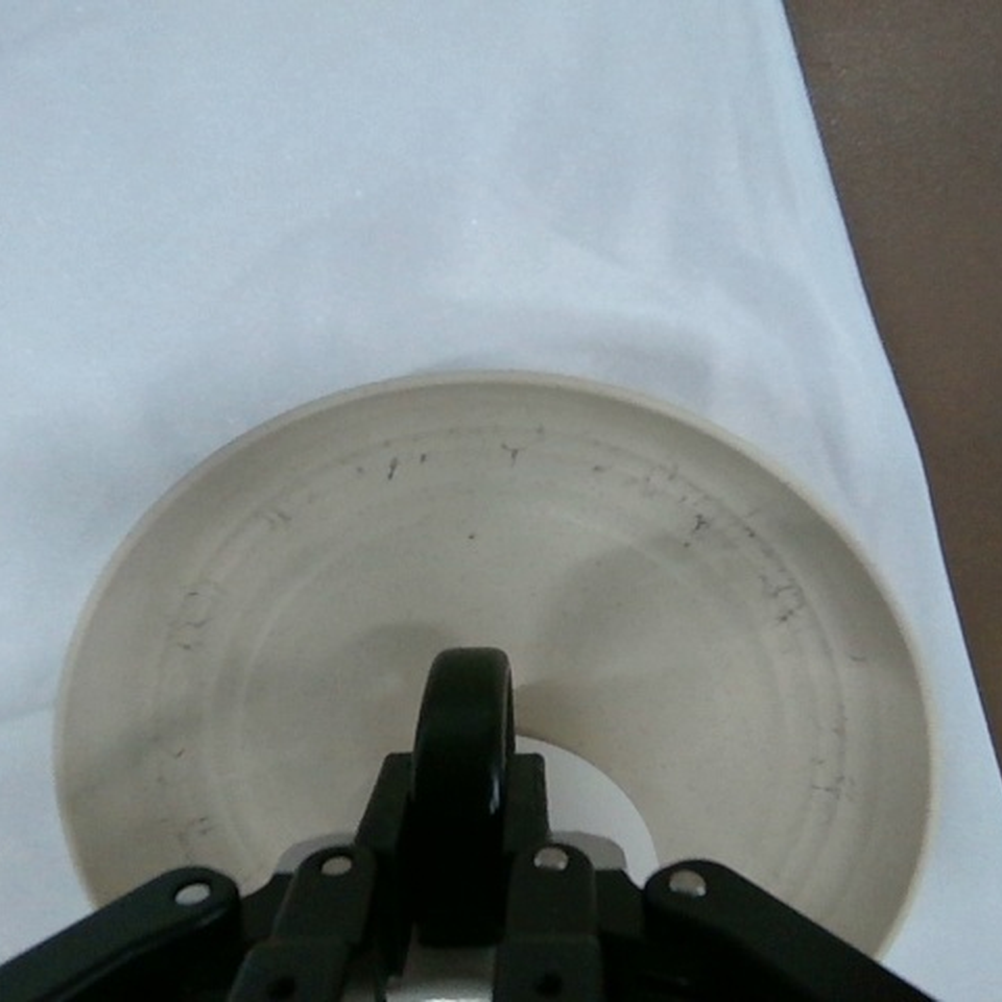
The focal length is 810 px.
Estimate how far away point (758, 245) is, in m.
0.20
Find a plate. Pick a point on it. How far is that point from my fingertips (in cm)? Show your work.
Where the fingertips would meet: pixel (463, 798), depth ≈ 16.4 cm
Plate: pixel (704, 641), depth ≈ 22.5 cm
Ahead = object depth - fingertip depth = 22.5 - 16.4 = 6.1 cm
Right of the fingertips ≈ 6.3 cm
Down from the fingertips ≈ -2.1 cm
Straight-line distance = sqrt(ahead^2 + right^2 + down^2) = sqrt(6.1^2 + 6.3^2 + (-2.1)^2) = 9.0 cm
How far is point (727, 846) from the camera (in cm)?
24.0
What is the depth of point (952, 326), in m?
0.21
